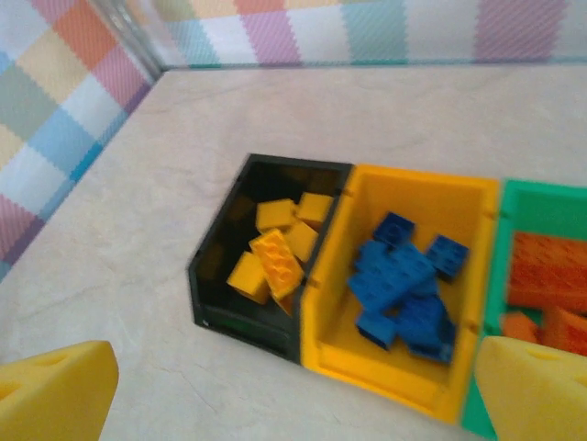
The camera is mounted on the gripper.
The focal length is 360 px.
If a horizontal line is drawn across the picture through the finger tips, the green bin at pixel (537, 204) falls above it.
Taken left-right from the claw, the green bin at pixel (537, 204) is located 7.4 inches to the right.
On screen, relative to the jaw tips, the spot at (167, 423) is lower.
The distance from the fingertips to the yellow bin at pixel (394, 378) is 8.0 inches.
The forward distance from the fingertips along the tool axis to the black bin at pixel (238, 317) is 7.4 inches.
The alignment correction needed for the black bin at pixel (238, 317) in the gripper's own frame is 1.9 inches to the left and 5.9 inches down.
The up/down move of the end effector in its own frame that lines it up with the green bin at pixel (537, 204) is 1.5 inches down.
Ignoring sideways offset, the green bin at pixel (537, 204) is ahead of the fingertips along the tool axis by 7.3 inches.
